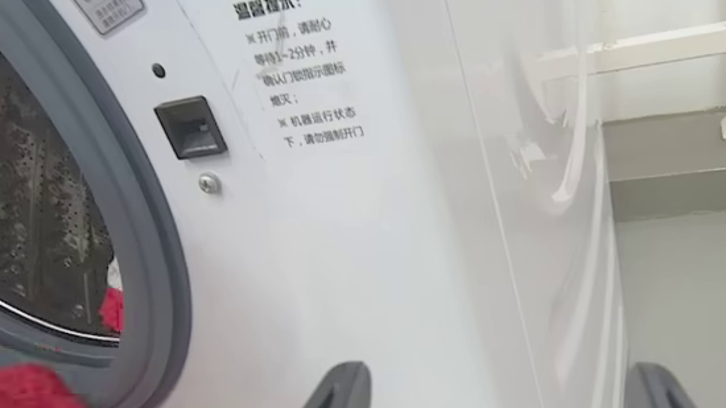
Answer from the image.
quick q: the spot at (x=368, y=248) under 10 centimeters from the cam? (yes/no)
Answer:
no
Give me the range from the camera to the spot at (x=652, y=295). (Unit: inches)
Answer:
I'd estimate 30.7 inches.
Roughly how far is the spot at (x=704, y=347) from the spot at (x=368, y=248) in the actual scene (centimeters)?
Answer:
It's about 60.1 centimeters.
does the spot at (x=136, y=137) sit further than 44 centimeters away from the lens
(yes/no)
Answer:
no
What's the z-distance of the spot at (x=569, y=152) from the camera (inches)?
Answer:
The camera is 16.7 inches from the spot at (x=569, y=152).
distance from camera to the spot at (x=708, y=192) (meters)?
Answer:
0.882 meters or so.
